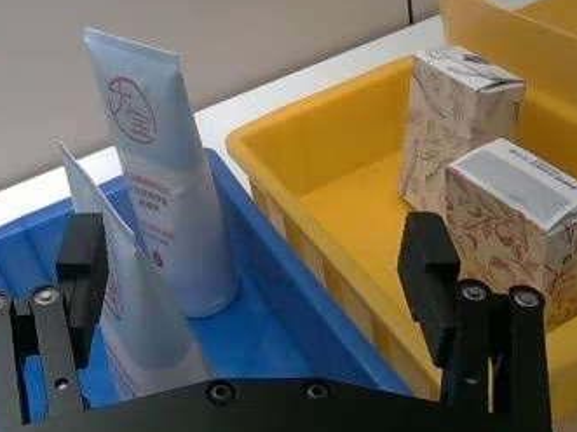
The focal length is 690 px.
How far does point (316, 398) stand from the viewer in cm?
11.8

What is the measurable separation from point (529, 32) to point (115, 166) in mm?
321

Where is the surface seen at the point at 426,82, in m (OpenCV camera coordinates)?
(0.080, -0.078, 0.402)

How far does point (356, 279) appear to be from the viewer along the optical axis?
0.326m

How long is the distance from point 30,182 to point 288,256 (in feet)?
0.966

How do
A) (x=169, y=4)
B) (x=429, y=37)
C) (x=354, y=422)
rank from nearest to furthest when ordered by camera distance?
(x=354, y=422) → (x=169, y=4) → (x=429, y=37)

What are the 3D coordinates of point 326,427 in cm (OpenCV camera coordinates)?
(0.6, 3.3, 11.2)

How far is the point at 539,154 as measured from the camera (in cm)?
42.1

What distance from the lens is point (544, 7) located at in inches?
20.70

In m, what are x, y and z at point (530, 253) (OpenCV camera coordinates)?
(0.102, 0.015, 0.302)

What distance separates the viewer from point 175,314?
23.8 centimetres

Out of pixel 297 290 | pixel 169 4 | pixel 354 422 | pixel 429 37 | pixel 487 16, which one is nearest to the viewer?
pixel 354 422

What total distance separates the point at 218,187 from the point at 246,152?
0.097 ft

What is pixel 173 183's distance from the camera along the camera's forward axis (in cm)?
33.7

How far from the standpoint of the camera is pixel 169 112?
1.023ft

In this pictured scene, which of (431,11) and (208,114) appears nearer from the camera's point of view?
(208,114)

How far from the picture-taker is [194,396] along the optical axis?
11.5 centimetres

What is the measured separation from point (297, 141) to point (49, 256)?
172 mm

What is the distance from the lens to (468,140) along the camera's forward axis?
0.381 meters

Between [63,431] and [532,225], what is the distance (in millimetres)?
228

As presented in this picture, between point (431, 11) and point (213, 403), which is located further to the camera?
point (431, 11)

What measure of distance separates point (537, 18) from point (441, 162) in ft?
0.651

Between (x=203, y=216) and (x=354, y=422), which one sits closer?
(x=354, y=422)
